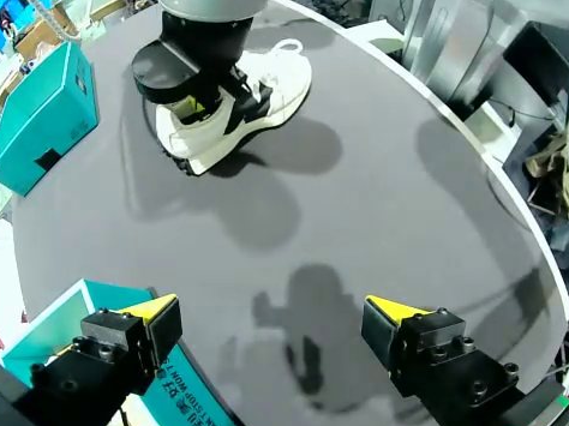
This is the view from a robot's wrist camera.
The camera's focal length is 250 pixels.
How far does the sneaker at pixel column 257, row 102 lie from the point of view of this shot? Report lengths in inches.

It's 13.6 inches away.

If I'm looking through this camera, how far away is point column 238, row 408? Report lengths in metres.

Around 0.267 metres.

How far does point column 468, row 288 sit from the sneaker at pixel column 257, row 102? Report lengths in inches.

It comes to 17.1 inches.

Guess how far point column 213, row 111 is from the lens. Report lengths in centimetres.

Approximately 31.7 centimetres.

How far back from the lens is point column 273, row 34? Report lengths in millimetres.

Maybe 509 millimetres.

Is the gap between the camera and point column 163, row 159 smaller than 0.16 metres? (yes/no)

No.

